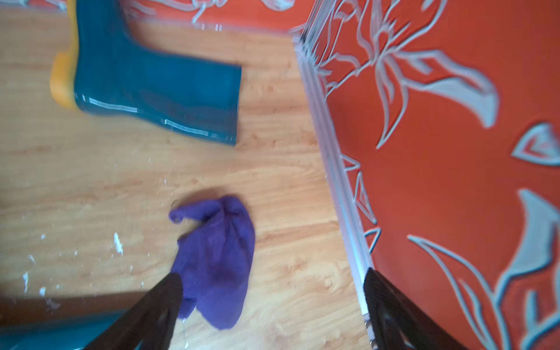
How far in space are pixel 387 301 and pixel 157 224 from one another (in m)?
0.33

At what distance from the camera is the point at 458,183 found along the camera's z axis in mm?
262

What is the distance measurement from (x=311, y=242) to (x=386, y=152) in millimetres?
211

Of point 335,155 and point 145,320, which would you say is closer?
point 145,320

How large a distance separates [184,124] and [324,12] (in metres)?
0.44

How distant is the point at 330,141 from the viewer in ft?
1.62

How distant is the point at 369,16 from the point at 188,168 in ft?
1.41

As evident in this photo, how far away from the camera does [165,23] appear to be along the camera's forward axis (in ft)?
1.38

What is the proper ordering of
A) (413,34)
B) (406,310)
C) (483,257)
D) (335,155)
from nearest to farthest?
(406,310)
(483,257)
(413,34)
(335,155)

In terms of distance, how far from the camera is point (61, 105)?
0.32 meters

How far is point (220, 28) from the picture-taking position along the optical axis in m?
0.46

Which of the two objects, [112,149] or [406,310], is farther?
[112,149]

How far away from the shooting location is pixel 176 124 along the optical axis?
1.103ft

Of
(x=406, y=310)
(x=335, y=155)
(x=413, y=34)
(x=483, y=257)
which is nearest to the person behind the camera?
(x=406, y=310)

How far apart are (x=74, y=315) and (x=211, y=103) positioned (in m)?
0.35

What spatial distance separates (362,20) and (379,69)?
0.353 ft

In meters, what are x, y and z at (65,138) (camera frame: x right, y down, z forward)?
(-0.332, -0.051, 0.309)

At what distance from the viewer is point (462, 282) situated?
0.27 meters

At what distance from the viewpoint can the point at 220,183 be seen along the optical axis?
35.5cm

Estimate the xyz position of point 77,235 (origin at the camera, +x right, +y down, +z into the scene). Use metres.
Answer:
(-0.282, 0.084, 0.279)

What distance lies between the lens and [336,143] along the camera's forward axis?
0.50 meters

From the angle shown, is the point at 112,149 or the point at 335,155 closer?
the point at 112,149

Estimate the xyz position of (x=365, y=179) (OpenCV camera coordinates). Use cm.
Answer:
(19.6, 1.4, 42.5)
